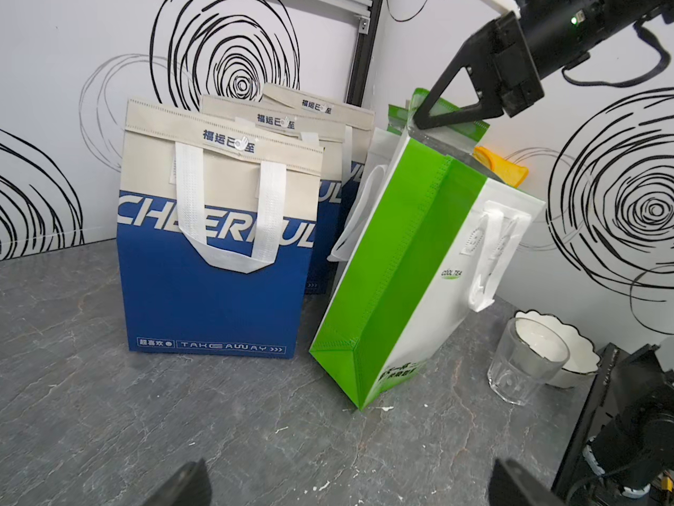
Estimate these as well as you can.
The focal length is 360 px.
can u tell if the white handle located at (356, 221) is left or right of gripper right
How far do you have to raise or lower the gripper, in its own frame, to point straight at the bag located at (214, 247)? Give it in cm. 5.5 down
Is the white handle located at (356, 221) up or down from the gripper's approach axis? down
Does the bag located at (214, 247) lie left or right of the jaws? left
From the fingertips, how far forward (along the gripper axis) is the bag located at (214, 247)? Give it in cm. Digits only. 27.6
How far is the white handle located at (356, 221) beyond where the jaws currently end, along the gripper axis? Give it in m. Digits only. 0.332
